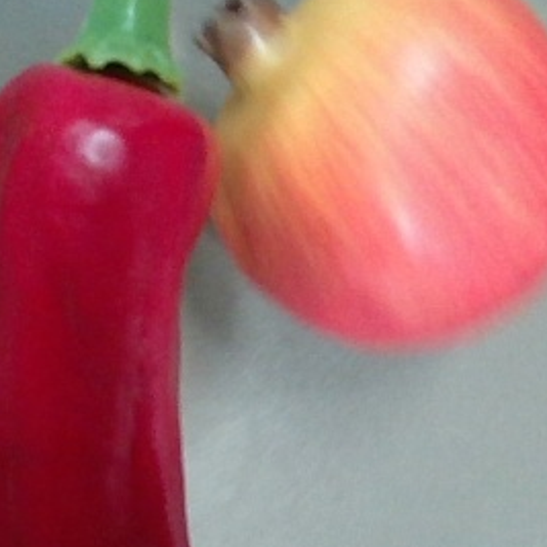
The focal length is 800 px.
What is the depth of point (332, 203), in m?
0.141
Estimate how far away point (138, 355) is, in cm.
10.2
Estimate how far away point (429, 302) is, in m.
0.148
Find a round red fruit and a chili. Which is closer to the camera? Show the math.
Round red fruit: pixel (406, 148), depth ≈ 13.5 cm
Chili: pixel (78, 441), depth ≈ 10.3 cm
Compare the depths: 10.3 < 13.5
Answer: chili
